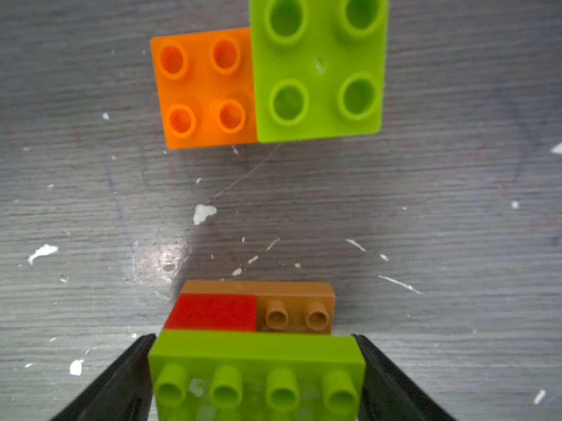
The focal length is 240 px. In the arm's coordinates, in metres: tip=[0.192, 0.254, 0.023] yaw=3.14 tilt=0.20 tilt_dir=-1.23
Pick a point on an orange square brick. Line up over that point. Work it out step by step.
Orange square brick: pixel (203, 89)
Spot straight below the gripper: (261, 345)
Offset right in the picture ≈ -0.018 m
Offset up in the picture ≈ 0.089 m
Picture right, in the arm's axes = (cos(yaw), sin(yaw)) = (cos(3.14), sin(3.14)) = (-1.000, 0.002)
Picture up, in the arm's axes = (-sin(yaw), cos(yaw)) = (-0.002, -1.000)
Move = offset right × picture right + offset up × picture up = -0.018 × (-1.000, 0.002) + 0.089 × (-0.002, -1.000) = (0.018, -0.089) m
Target = tip + move = (0.192, 0.254) + (0.018, -0.089) = (0.210, 0.165) m
Length of the move = √(0.018² + (-0.089)²) = 0.091 m
Lined up already (within 0.02 m)? 0.091 ≥ 0.02, so no
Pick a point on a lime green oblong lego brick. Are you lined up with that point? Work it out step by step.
Lime green oblong lego brick: pixel (257, 379)
Spot straight below the gripper: (261, 345)
Offset right in the picture ≈ 0.000 m
Offset up in the picture ≈ 0.011 m (measured in the arm's xy plane; from this camera angle, the point appears below the landing spot)
Picture right, in the arm's axes = (cos(yaw), sin(yaw)) = (cos(3.14), sin(3.14)) = (-1.000, 0.002)
Picture up, in the arm's axes = (-sin(yaw), cos(yaw)) = (-0.002, -1.000)
Move = offset right × picture right + offset up × picture up = 0.000 × (-1.000, 0.002) + 0.011 × (-0.002, -1.000) = (0.000, -0.011) m
Target = tip + move = (0.192, 0.254) + (0.000, -0.011) = (0.192, 0.243) m
Length of the move = √(0.000² + (-0.011)²) = 0.011 m
Lined up (within 0.02 m)? 0.011 < 0.02, so yes
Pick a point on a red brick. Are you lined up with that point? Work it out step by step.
Red brick: pixel (212, 312)
Spot straight below the gripper: (261, 345)
Offset right in the picture ≈ -0.017 m
Offset up in the picture ≈ 0.019 m
Picture right, in the arm's axes = (cos(yaw), sin(yaw)) = (cos(3.14), sin(3.14)) = (-1.000, 0.002)
Picture up, in the arm's axes = (-sin(yaw), cos(yaw)) = (-0.002, -1.000)
Move = offset right × picture right + offset up × picture up = -0.017 × (-1.000, 0.002) + 0.019 × (-0.002, -1.000) = (0.017, -0.019) m
Target = tip + move = (0.192, 0.254) + (0.017, -0.019) = (0.209, 0.235) m
Length of the move = √(0.017² + (-0.019)²) = 0.025 m
Lined up (within 0.02 m)? 0.025 ≥ 0.02, so no
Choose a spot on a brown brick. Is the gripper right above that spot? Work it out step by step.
Brown brick: pixel (296, 309)
Spot straight below the gripper: (261, 345)
Offset right in the picture ≈ 0.014 m
Offset up in the picture ≈ 0.014 m
Picture right, in the arm's axes = (cos(yaw), sin(yaw)) = (cos(3.14), sin(3.14)) = (-1.000, 0.002)
Picture up, in the arm's axes = (-sin(yaw), cos(yaw)) = (-0.002, -1.000)
Move = offset right × picture right + offset up × picture up = 0.014 × (-1.000, 0.002) + 0.014 × (-0.002, -1.000) = (-0.014, -0.014) m
Target = tip + move = (0.192, 0.254) + (-0.014, -0.014) = (0.178, 0.240) m
Length of the move = √((-0.014)² + (-0.014)²) = 0.01980 m
Lined up (within 0.02 m)? 0.01980 < 0.02, so yes
